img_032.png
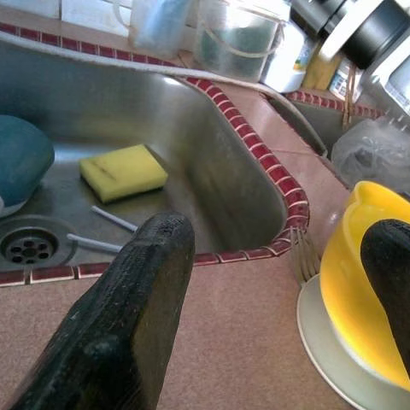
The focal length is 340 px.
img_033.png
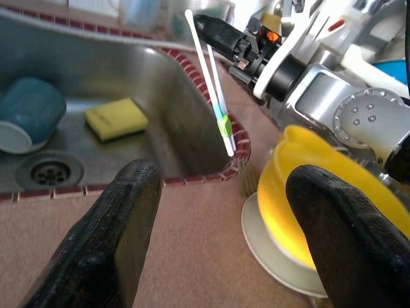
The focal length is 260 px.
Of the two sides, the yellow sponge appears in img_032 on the left.
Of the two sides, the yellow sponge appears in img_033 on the left.
